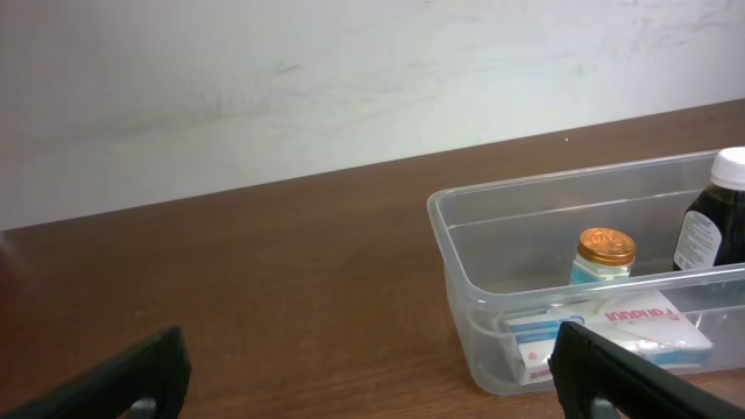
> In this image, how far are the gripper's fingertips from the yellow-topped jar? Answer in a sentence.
From the fingertips, the distance to the yellow-topped jar comes to 27.5cm.
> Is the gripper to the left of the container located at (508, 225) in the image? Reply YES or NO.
YES.
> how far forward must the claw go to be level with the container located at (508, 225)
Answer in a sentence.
The forward distance from the fingertips along the gripper's pointing direction to the container located at (508, 225) is 21.7cm.
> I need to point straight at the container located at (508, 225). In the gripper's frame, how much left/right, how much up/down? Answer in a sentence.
To line the gripper up with the container located at (508, 225) in its own frame, it should move 11.6cm to the right and 8.3cm down.
